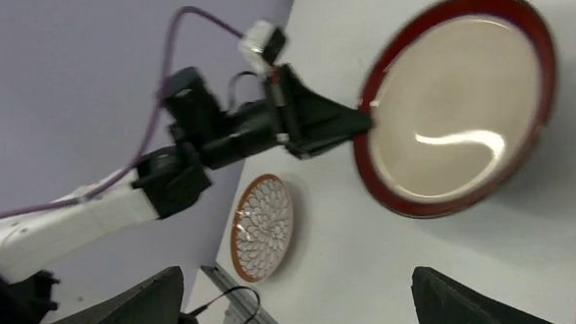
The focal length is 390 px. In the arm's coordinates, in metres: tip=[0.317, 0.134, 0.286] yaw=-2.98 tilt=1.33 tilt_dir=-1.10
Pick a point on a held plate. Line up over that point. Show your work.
Held plate: pixel (453, 104)
Spot straight below the gripper: (574, 311)
Offset right in the image ≈ -0.026 m
Offset up in the image ≈ 0.180 m
Image right, in the arm's axes = (cos(yaw), sin(yaw)) = (cos(-2.98), sin(-2.98)) = (-0.987, -0.161)
Image up, in the arm's axes = (-sin(yaw), cos(yaw)) = (0.161, -0.987)
Move = offset right × image right + offset up × image up = -0.026 × (-0.987, -0.161) + 0.180 × (0.161, -0.987) = (0.055, -0.173) m
New position = tip + move = (0.317, 0.134) + (0.055, -0.173) = (0.372, -0.039) m
Length of the move = √(0.055² + (-0.173)²) = 0.182 m
Already lined up (within 0.02 m)? 0.182 ≥ 0.02, so no
